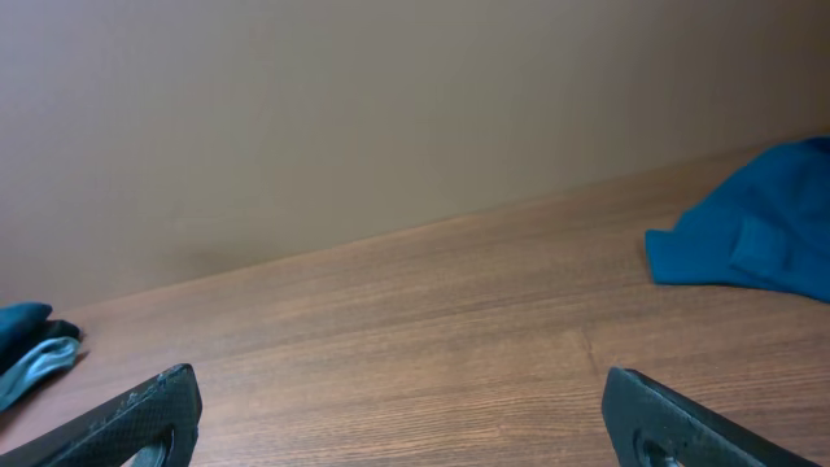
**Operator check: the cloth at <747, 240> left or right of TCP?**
right

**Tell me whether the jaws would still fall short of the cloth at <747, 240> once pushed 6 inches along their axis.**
yes

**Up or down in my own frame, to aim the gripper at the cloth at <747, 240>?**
down

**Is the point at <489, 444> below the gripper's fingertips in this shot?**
yes

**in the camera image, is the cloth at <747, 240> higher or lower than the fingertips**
higher

